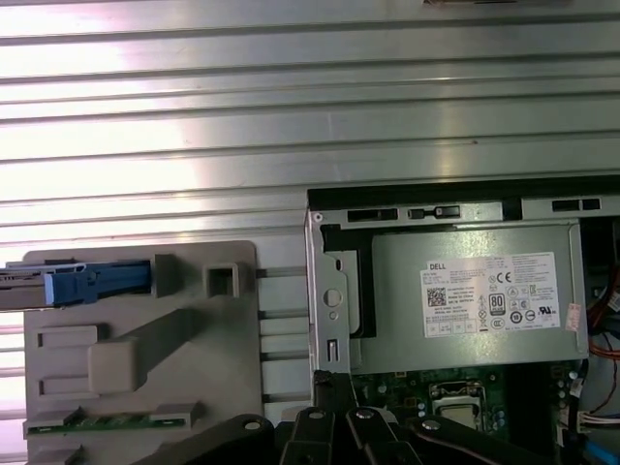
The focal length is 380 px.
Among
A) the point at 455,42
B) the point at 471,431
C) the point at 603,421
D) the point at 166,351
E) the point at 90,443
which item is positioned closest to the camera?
the point at 471,431

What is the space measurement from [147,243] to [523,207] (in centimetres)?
31.5

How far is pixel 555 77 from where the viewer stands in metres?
0.381

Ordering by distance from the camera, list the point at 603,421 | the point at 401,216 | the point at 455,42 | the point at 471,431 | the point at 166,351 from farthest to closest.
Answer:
the point at 455,42, the point at 603,421, the point at 166,351, the point at 401,216, the point at 471,431

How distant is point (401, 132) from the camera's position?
0.375 meters

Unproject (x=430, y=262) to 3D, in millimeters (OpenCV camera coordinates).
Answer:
(66, 14, 212)

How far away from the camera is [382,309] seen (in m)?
0.210

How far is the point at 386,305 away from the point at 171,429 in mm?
240

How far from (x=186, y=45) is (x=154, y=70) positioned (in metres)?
0.040

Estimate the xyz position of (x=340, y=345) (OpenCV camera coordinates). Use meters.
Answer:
(0.015, 0.055, 0.195)

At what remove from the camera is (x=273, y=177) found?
0.370 m

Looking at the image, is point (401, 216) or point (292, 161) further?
point (292, 161)

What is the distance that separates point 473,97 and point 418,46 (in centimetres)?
7.4

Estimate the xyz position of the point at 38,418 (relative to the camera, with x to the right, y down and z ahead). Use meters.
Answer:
(-0.239, 0.159, 0.333)

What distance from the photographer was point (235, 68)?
1.222ft

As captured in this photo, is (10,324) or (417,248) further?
(10,324)

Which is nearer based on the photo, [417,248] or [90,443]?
[417,248]

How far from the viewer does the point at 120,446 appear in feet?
1.147

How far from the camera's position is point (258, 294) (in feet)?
1.199

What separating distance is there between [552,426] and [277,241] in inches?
11.95

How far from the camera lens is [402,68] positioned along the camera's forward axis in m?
0.377

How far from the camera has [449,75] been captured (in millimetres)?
378

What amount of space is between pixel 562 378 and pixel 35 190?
1.719 ft
